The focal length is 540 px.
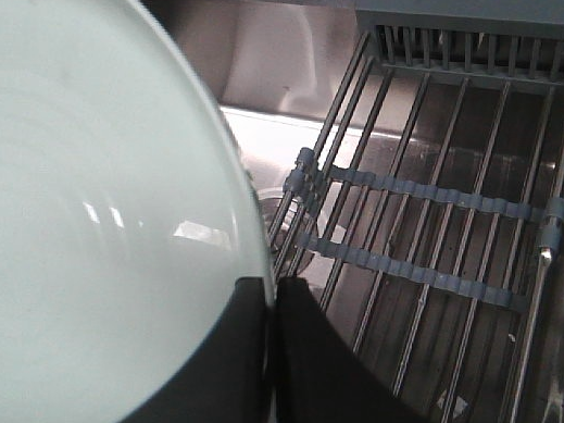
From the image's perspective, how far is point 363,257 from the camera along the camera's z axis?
1.357 ft

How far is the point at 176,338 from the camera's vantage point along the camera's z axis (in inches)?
5.83

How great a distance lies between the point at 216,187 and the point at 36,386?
8.0cm

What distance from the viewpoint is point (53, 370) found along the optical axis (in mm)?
158

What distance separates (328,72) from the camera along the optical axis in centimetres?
56.0

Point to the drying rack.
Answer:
[448,232]

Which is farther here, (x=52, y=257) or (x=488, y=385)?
(x=488, y=385)

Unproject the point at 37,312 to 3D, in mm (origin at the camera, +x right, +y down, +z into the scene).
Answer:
(-72, 29, 159)

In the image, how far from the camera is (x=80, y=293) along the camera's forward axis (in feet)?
0.509

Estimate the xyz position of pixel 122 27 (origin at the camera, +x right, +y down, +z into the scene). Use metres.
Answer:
(-0.042, -0.049, 0.140)

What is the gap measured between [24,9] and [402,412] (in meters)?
0.142

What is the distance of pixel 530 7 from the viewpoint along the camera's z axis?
0.398 meters

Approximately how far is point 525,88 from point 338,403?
0.450 metres

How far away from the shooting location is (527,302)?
1.128 feet

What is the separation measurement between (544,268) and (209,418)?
1.064 feet

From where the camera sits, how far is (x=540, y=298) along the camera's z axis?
335mm

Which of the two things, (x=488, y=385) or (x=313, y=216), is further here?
(x=313, y=216)

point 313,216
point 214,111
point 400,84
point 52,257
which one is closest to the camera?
point 214,111
